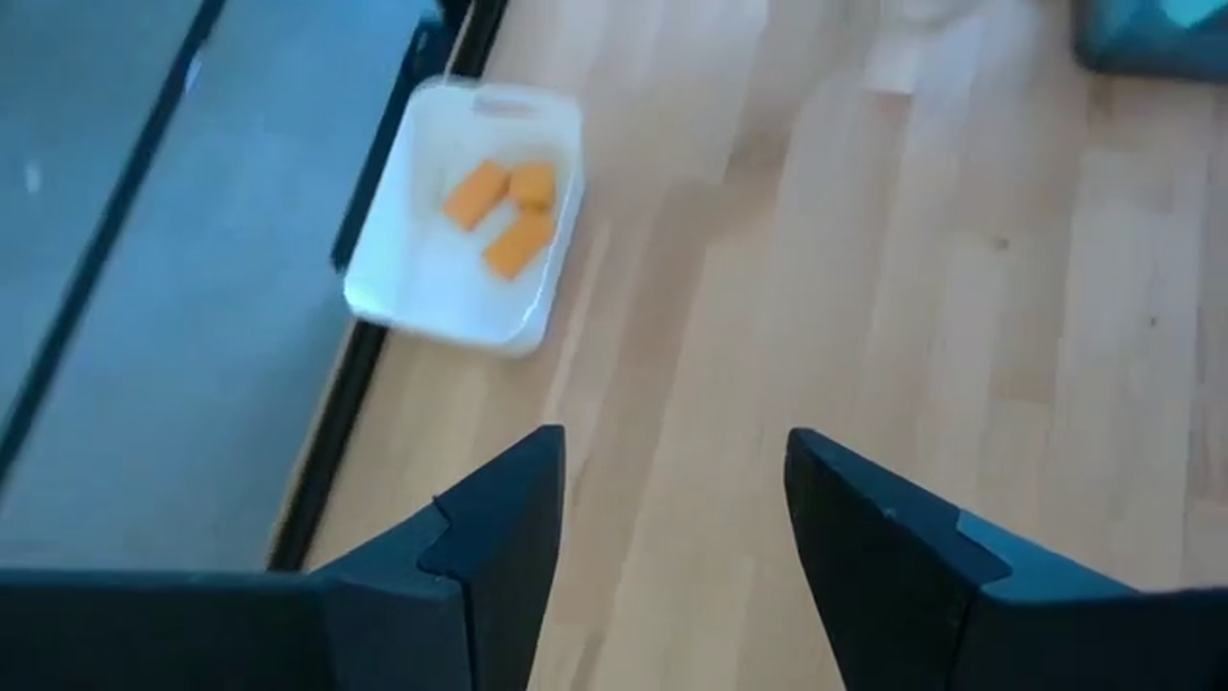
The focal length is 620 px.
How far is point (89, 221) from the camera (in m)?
1.642
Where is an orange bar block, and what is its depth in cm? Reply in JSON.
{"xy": [474, 198], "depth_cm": 54.7}
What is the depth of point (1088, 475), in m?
0.452
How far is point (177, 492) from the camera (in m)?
1.399
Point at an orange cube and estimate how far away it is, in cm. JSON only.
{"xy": [530, 192], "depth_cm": 52.3}
